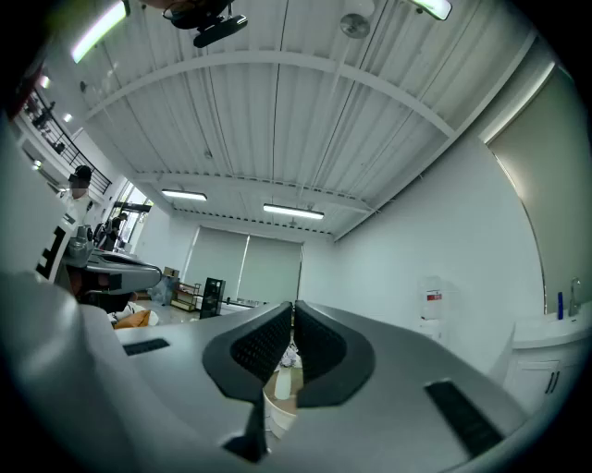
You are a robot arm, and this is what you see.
how far apart point (395, 223) and point (240, 201)
Use meters.

roughly 3.22m

which is deeper point (240, 201) or point (247, 256)

point (247, 256)

Tell me the distance from the viewpoint to point (360, 111). Use meters.

roughly 1.13m

Tell me the distance from the viewpoint to point (179, 311). Use meters.

roughly 2.59m

I want to know how far point (243, 265) is from the camera. Use meters.

roughly 3.90m

Which of point (395, 223) and point (254, 252) is the camera farther from?

point (254, 252)

Q: distance between point (179, 311) and point (243, 265) (meters)?

roughly 2.10m

